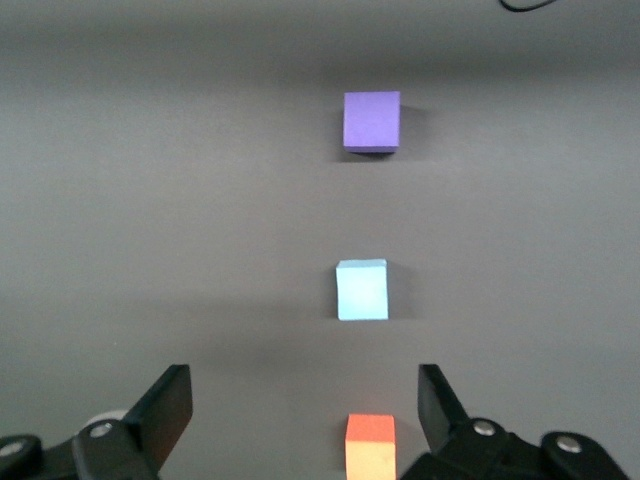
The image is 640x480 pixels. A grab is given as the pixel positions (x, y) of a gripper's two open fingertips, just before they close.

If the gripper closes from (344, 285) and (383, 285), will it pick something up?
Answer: No

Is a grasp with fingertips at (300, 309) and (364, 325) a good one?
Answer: No

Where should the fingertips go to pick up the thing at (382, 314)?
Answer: [[332, 287], [395, 287]]

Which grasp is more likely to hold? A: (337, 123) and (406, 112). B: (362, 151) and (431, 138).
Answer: A

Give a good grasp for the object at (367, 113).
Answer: [[337, 125], [406, 124]]

